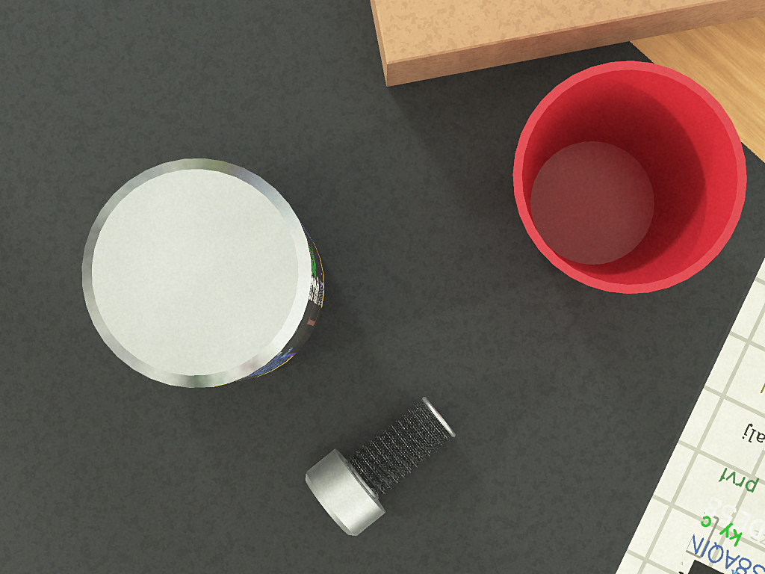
<question>Note to self: check how much farther the cup @ (630, 177) is from the camera than the can @ (201, 275).</question>
<answer>4.2 inches</answer>
<question>Note to self: check how much farther the point at (760, 562) is from the camera than the point at (237, 310).</question>
<answer>36.4 inches</answer>
<question>Note to self: check how much farther the point at (285, 45) is from the camera than the point at (598, 72).</question>
<answer>3.6 inches</answer>
<question>Note to self: check how much farther the point at (465, 77) is from the camera than the point at (199, 321).</question>
<answer>4.5 inches</answer>
<question>Note to self: check how much farther the point at (693, 486) is from the camera than the bolt @ (369, 474).</question>
<answer>33.2 inches</answer>
<question>What's the straight distance from the can @ (201, 275) over to the bolt @ (369, 474)?</question>
<answer>4.9 inches</answer>
<question>Please give distance of the point at (285, 45) from the cup @ (630, 177).</question>
<answer>5.8 inches</answer>
